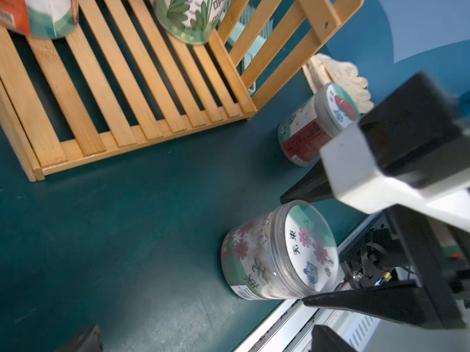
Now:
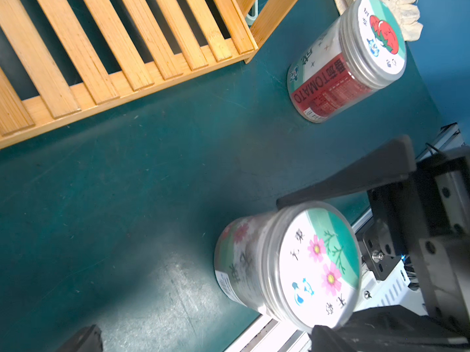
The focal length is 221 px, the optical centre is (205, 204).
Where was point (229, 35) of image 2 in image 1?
[237, 101]
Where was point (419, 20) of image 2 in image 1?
[370, 99]
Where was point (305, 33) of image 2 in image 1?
[289, 102]
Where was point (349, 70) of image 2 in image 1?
[323, 129]
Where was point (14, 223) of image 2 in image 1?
[79, 222]
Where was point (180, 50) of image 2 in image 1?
[204, 108]
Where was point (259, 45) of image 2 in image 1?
[257, 109]
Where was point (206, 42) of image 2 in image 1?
[221, 105]
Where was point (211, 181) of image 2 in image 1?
[224, 204]
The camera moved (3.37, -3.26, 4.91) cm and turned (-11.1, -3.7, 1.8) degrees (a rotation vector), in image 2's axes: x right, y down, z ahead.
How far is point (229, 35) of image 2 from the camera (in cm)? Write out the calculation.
Same point in image 1: (237, 101)
Lens distortion: small, but non-square pixels can throw off triangulation
Estimated depth ~ 23.5 cm
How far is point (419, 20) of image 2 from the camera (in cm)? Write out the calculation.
Same point in image 1: (370, 99)
Lens distortion: small, but non-square pixels can throw off triangulation
Estimated depth ~ 41.8 cm
